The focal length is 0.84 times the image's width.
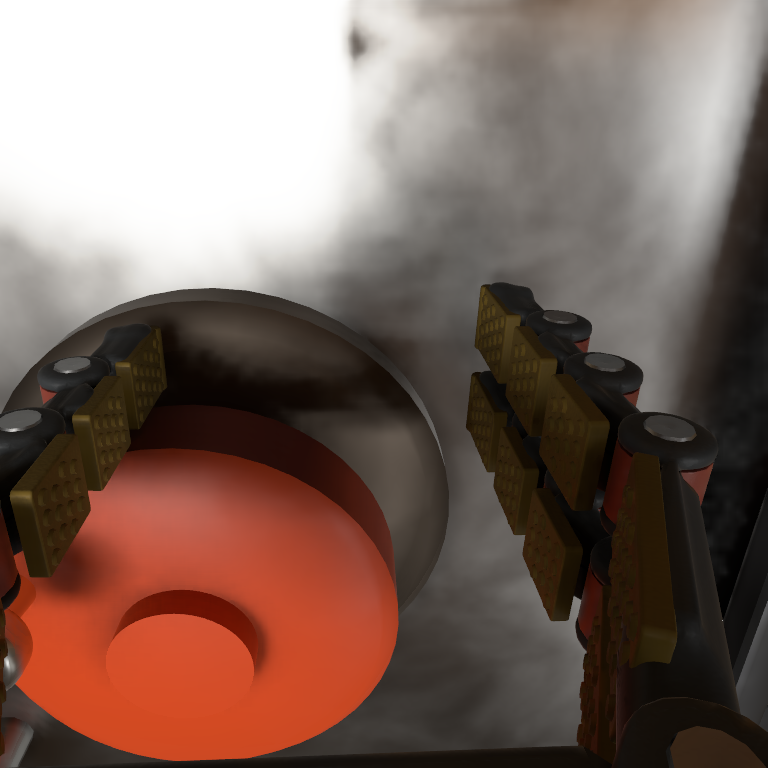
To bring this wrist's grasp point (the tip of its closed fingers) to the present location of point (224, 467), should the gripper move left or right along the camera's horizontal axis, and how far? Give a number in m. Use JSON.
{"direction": "left", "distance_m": 0.021}

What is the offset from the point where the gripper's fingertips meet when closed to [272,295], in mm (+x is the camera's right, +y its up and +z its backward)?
(-17, 26, -30)

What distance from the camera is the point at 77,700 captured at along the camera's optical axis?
0.18 metres

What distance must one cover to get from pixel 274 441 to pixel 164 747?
100mm

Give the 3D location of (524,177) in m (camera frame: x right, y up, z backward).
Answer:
(0.040, 0.059, -0.187)

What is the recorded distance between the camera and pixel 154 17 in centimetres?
16.6

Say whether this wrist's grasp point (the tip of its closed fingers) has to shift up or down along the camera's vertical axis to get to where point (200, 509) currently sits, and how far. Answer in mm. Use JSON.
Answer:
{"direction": "down", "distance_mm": 30}

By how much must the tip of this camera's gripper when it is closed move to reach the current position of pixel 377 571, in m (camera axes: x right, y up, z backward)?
(0.015, -0.048, 0.001)

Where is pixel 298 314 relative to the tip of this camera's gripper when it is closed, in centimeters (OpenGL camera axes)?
(-0.9, 2.0, -2.4)

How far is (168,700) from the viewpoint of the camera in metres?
0.17

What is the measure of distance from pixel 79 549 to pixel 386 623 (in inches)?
3.12

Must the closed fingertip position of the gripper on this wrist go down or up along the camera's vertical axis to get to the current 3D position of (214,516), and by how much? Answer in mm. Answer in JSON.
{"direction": "down", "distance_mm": 32}

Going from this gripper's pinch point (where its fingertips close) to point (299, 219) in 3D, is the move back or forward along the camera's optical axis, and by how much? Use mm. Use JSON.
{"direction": "forward", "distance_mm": 21}

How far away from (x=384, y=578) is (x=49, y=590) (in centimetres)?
8.3

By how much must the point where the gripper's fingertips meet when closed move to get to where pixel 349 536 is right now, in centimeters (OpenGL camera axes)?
(0.8, -3.8, 0.7)

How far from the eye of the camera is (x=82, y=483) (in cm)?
12.4

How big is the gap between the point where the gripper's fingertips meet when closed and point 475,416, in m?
0.04

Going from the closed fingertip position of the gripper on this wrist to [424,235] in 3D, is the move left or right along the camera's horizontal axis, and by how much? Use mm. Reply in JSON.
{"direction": "right", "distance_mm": 28}

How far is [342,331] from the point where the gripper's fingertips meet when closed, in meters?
0.03

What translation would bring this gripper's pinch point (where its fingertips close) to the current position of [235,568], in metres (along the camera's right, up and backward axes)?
(-0.020, -0.046, 0.008)
